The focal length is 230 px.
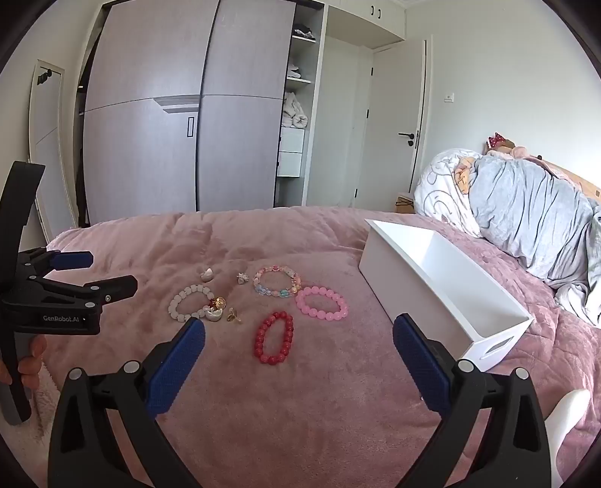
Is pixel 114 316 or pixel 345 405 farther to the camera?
pixel 114 316

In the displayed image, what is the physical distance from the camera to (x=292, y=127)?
1.647 metres

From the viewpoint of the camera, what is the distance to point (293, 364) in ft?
0.763

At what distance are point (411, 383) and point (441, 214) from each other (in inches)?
32.86

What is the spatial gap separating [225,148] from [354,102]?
1.629 meters

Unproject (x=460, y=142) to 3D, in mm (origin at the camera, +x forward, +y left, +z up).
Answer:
(1316, -1199, 773)

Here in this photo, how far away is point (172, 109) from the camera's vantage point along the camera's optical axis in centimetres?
118.5

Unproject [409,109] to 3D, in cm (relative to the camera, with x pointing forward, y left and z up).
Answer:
(167.9, -97.9, 122.0)

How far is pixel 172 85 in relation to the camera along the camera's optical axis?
43.36 inches

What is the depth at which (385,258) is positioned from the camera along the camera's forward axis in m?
0.341

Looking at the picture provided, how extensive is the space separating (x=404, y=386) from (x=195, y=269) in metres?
0.355

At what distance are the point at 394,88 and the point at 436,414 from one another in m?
2.478

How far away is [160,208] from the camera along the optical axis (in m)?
1.436

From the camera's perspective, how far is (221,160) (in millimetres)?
1508

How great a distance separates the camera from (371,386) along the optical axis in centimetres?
20.9

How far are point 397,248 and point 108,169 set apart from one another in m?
1.772

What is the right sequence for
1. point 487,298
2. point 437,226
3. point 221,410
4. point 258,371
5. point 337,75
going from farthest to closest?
point 337,75 → point 437,226 → point 487,298 → point 258,371 → point 221,410

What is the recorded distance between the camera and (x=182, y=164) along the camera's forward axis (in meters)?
1.383

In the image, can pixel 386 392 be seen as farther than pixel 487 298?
No

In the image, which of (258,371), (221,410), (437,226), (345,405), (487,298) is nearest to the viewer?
(221,410)

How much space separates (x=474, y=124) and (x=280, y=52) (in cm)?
150.8

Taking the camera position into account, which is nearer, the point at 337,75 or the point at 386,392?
the point at 386,392

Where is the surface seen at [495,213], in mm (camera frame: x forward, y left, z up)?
(649, -742, 121)
